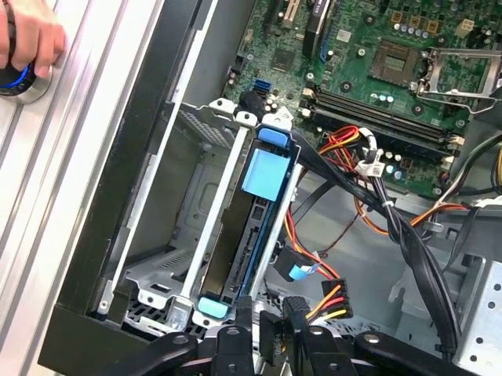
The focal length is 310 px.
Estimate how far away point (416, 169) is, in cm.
31.0
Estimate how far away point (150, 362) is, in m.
0.091
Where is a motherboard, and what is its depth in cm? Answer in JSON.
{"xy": [342, 63], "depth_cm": 32.1}
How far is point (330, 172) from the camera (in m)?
0.260
